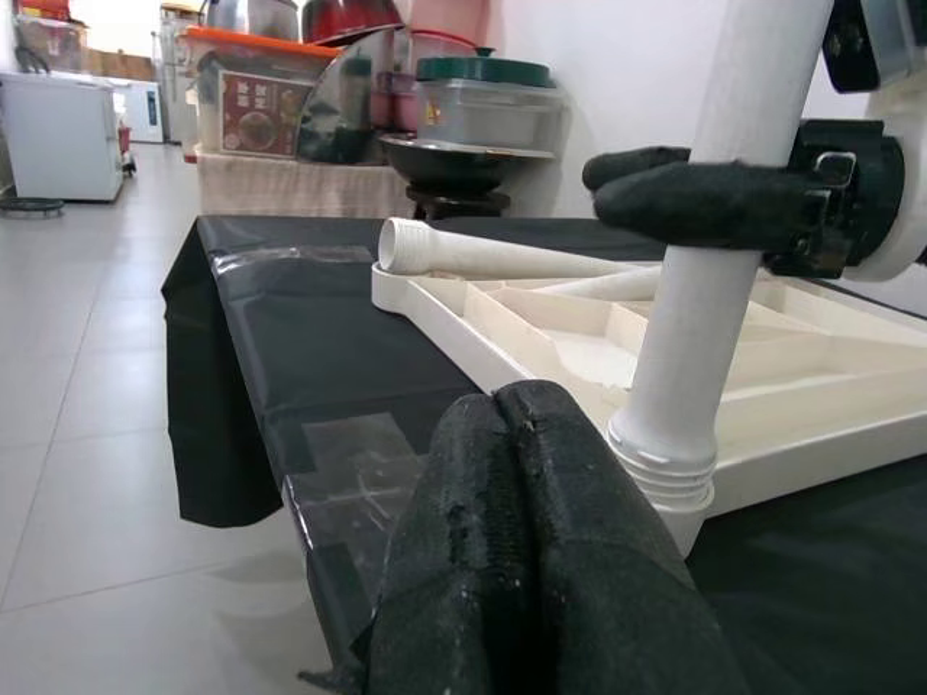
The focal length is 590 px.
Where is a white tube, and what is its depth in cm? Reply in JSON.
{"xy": [413, 249], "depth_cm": 53.0}
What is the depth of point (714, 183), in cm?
20.5
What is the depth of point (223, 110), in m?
1.373
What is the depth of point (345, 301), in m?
0.559
